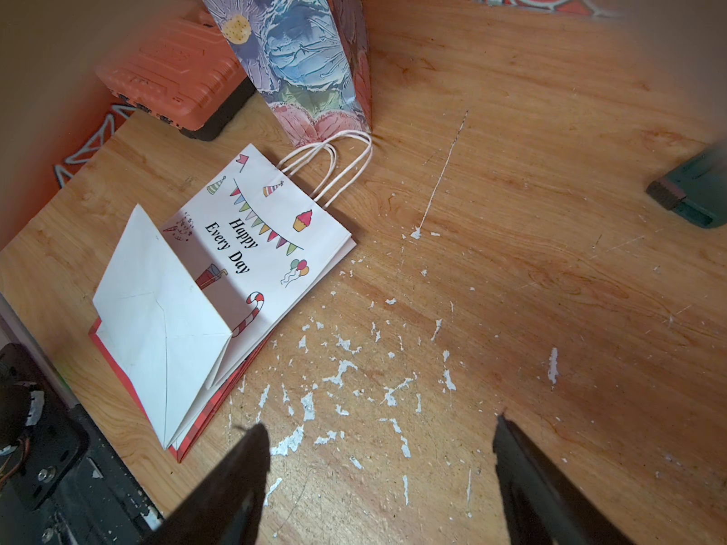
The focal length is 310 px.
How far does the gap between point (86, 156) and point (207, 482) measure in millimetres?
724

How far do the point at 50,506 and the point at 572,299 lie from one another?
546 millimetres

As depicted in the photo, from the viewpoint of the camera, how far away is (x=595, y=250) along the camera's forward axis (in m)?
0.279

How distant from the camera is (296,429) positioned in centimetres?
29.5

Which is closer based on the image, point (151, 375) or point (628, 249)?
point (628, 249)

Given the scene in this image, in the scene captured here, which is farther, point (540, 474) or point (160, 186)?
point (160, 186)

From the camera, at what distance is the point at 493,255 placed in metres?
0.304

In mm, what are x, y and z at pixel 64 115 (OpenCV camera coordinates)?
(-493, -243, 533)

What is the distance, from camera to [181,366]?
12.36 inches

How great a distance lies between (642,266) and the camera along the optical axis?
264 mm

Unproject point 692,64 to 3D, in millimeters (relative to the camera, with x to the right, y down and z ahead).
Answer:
(380, -224, 322)

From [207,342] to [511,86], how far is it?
447 millimetres

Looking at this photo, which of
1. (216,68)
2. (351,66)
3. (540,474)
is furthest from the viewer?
(216,68)

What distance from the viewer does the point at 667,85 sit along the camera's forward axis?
0.320 m

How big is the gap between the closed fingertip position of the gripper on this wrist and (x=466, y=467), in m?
0.197

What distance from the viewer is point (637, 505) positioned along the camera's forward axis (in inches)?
8.31

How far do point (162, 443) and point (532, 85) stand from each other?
22.04 inches

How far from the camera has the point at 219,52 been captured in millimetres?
470

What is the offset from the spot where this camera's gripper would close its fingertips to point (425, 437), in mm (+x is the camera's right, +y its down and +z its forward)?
(47, 84, 167)

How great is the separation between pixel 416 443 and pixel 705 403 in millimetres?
226

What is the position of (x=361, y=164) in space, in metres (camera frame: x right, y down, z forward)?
(-0.001, -0.130, 0.391)

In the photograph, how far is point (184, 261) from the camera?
377 mm

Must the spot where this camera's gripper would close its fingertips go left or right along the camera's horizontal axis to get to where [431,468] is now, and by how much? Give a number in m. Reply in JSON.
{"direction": "right", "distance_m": 0.050}

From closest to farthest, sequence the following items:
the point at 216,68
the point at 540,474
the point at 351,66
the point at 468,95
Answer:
the point at 540,474, the point at 351,66, the point at 468,95, the point at 216,68

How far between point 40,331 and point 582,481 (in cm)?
62.5

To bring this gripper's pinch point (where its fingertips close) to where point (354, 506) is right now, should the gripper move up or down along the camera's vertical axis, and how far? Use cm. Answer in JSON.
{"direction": "down", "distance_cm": 13.3}
